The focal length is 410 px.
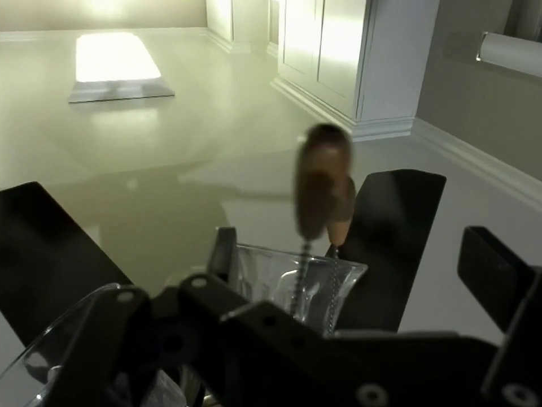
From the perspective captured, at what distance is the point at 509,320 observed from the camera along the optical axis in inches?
5.09

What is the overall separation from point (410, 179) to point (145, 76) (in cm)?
200.4

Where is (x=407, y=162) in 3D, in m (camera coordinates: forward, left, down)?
(1.670, -0.551, -0.165)

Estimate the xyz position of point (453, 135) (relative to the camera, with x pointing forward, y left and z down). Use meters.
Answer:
(1.734, -0.767, -0.286)

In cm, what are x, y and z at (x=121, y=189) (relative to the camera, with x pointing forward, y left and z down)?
(139.1, 49.9, -4.6)

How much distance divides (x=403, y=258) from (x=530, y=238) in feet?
2.750

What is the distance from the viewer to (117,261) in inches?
41.64

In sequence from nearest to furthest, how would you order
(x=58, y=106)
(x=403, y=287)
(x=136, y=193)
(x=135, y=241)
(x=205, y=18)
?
1. (x=403, y=287)
2. (x=135, y=241)
3. (x=136, y=193)
4. (x=58, y=106)
5. (x=205, y=18)

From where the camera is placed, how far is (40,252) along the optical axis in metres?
0.586

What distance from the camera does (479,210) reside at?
4.433 ft

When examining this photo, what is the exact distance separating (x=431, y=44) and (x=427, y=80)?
14.6 centimetres

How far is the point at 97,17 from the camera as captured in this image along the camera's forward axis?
144.78 inches

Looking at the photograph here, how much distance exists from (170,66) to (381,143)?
69.25 inches

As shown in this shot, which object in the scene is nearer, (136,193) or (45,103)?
(136,193)

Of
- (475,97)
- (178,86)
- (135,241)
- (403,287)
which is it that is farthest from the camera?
(178,86)

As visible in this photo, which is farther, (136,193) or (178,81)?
(178,81)

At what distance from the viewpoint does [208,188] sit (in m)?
1.424

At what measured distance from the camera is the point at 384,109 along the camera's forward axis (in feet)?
6.066

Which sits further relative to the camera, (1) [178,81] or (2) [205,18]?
(2) [205,18]

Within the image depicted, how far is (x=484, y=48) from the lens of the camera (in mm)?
1477

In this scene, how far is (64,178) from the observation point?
1435 mm

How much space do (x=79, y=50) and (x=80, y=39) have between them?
1.310 feet
